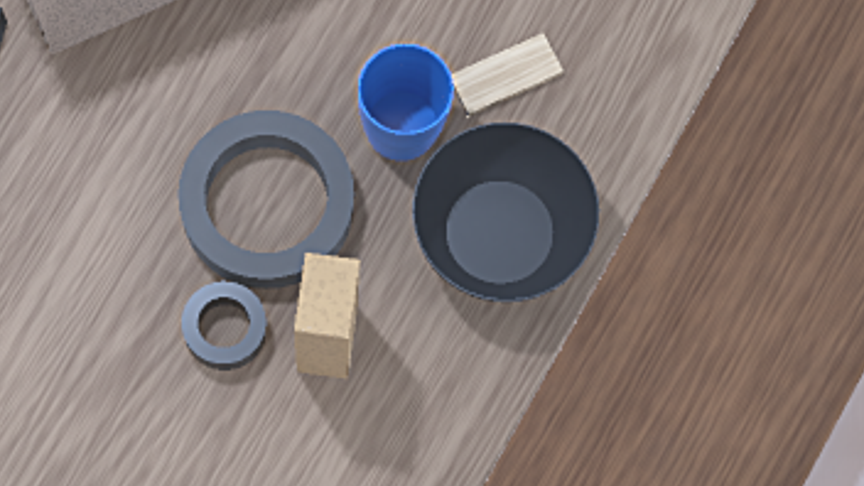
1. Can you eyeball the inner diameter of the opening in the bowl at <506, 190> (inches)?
4.3
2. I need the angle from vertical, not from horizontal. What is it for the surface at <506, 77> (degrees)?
89
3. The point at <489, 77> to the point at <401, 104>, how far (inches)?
2.3
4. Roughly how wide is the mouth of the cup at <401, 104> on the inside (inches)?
2.1
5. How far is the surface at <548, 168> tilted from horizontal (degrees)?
60
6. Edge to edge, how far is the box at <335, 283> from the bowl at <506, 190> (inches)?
1.7
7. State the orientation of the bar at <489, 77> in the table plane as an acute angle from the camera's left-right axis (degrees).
26
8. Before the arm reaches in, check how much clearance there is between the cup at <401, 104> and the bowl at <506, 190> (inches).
0.3
